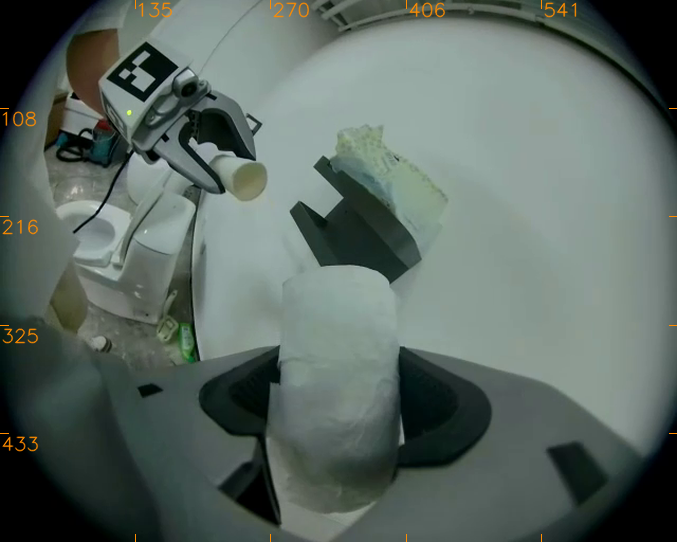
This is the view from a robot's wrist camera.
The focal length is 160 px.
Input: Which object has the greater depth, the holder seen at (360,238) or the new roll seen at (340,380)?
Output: the holder
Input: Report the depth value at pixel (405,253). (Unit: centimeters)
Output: approx. 14.7 cm
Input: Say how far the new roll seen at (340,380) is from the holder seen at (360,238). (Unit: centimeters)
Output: approx. 20.9 cm
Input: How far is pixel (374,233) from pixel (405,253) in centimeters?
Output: approx. 9.4 cm
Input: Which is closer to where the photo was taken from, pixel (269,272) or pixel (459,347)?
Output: pixel (459,347)
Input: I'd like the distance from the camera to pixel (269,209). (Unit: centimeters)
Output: approx. 41.0 cm
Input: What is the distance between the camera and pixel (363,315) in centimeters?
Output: approx. 7.5 cm
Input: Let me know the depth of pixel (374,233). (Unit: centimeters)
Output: approx. 23.3 cm
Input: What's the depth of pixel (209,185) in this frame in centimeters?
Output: approx. 13.4 cm
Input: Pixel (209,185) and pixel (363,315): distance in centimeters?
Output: approx. 20.2 cm
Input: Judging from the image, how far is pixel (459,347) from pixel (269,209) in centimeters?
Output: approx. 50.2 cm
